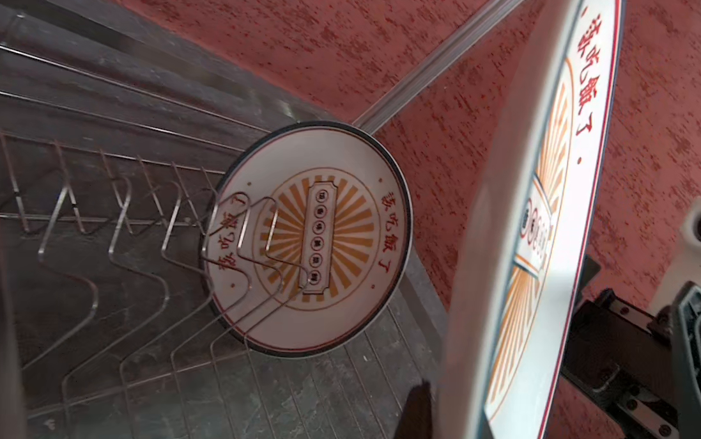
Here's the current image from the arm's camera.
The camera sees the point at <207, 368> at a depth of 37.0 centimeters.
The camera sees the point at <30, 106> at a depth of 38.5 centimeters.
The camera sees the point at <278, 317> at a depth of 37.1 centimeters.
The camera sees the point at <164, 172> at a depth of 45.0 centimeters.
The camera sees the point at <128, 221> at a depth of 39.2 centimeters.
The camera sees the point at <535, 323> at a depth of 17.6 centimeters.
